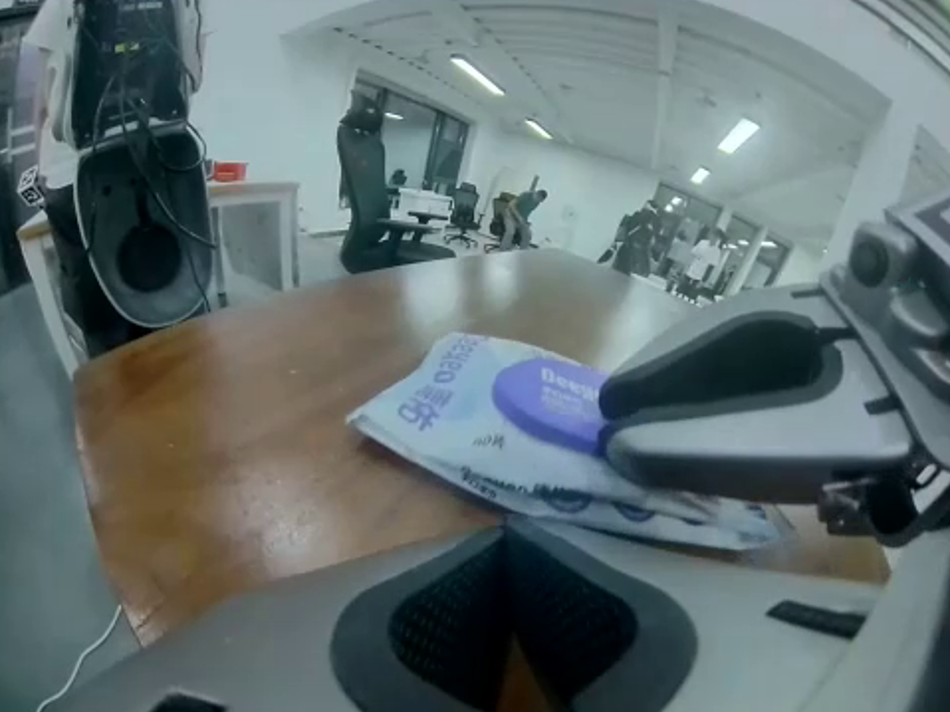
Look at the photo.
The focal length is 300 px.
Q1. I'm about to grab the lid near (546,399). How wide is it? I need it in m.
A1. 0.048 m

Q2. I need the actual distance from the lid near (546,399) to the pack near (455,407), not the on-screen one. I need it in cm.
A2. 4.0 cm

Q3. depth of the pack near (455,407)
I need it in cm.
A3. 13.0 cm

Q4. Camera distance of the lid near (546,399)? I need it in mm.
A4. 128 mm

